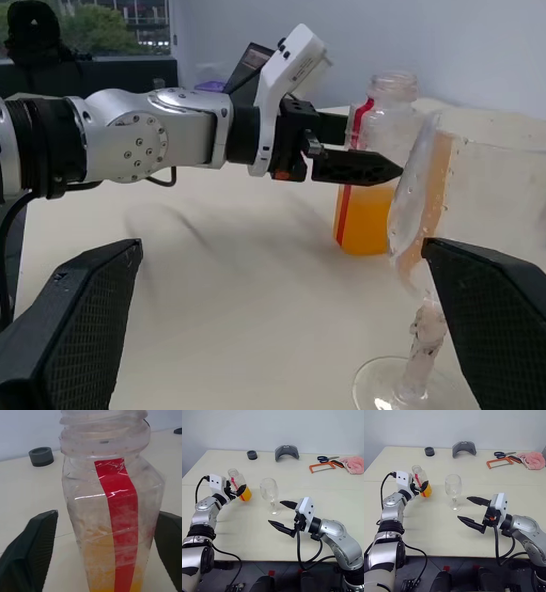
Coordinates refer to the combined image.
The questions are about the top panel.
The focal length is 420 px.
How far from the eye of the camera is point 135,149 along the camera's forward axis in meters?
0.296

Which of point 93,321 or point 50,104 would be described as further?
point 50,104

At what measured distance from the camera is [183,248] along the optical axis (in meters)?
0.383

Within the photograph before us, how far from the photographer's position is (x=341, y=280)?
0.353 metres

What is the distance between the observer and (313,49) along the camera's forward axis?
0.971 feet

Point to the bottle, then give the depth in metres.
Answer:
[365,218], 0.371 metres

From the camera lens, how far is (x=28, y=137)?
0.827 ft

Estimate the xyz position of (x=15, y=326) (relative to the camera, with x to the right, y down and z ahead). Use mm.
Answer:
(-40, 19, 62)

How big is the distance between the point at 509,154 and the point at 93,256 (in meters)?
0.141

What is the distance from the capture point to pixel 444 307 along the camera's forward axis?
0.320 ft

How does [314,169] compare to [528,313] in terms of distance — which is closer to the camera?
[528,313]

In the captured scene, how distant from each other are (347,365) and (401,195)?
141 mm

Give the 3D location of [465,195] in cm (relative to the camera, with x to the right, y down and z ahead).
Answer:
(7.2, -0.3, 16.4)

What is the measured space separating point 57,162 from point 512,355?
0.882 ft

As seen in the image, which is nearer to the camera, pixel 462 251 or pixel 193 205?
pixel 462 251

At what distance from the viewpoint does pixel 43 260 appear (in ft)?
1.157

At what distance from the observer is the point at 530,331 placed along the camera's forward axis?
0.069 metres

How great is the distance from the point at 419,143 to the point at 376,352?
166mm

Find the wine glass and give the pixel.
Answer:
[481,189]
